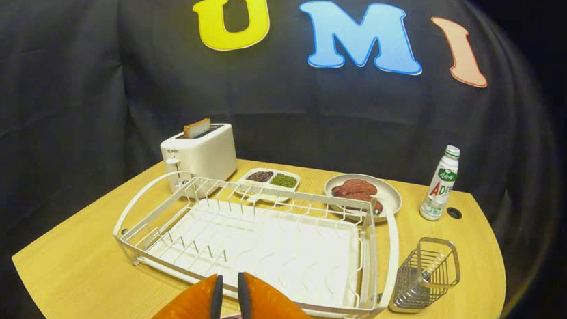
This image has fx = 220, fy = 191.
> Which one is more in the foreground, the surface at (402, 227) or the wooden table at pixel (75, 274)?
wooden table at pixel (75, 274)
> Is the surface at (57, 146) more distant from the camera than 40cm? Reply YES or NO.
YES
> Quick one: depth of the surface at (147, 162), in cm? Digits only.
89.5
